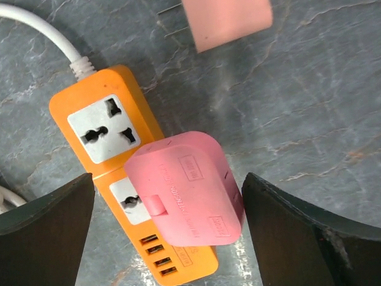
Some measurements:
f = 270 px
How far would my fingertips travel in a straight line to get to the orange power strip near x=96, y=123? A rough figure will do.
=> The gap between the jaw tips and the orange power strip near x=96, y=123 is about 0.05 m.
